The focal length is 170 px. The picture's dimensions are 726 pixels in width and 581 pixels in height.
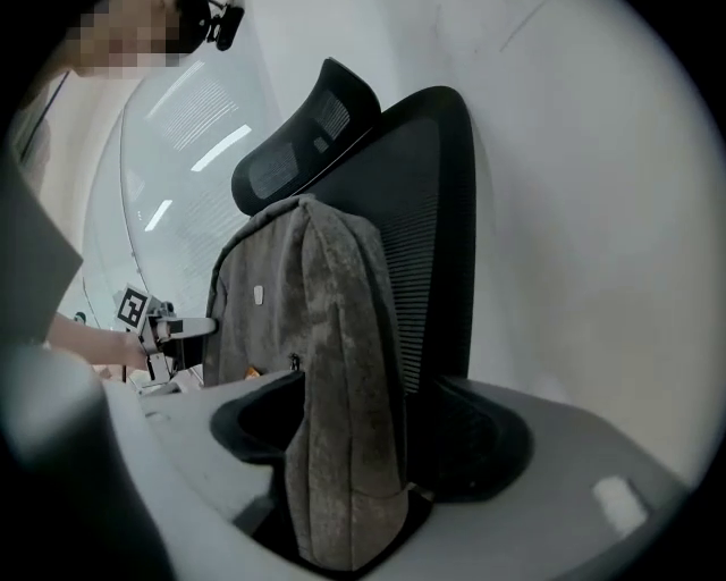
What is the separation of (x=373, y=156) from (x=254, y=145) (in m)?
0.468

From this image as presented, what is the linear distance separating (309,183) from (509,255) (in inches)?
12.58

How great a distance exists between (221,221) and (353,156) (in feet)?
1.711

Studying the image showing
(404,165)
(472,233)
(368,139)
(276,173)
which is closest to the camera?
(472,233)

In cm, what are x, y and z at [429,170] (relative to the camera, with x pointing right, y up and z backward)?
(6.3, 11.8, -14.2)

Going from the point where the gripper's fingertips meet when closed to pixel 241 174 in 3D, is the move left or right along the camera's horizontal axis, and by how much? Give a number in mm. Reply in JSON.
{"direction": "left", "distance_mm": 269}

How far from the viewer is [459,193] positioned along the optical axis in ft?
0.413

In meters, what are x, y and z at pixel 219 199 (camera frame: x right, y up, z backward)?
(-0.477, 0.304, -0.425)

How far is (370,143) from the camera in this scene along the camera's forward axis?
0.619 ft

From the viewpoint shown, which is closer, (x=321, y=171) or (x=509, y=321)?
(x=509, y=321)

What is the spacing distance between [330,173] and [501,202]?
0.784ft

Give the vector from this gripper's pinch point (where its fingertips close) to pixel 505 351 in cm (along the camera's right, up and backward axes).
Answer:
(18.0, -2.1, -6.2)

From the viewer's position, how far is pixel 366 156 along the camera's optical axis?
0.191 metres

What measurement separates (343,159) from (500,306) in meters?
0.294

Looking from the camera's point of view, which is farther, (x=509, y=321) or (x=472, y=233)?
(x=509, y=321)

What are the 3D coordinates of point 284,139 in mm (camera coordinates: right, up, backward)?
(-155, 295, -249)

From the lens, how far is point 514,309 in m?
0.163

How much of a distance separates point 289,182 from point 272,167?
6.1 cm

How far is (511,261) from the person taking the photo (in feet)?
0.510

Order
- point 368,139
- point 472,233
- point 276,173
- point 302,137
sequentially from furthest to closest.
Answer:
point 276,173
point 302,137
point 368,139
point 472,233

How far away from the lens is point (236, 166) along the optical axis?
28.7 centimetres

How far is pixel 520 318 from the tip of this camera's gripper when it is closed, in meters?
0.199

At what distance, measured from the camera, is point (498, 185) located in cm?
13.9

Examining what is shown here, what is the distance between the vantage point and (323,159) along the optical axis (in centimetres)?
23.5

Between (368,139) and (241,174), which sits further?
(241,174)

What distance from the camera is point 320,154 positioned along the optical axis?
233 mm
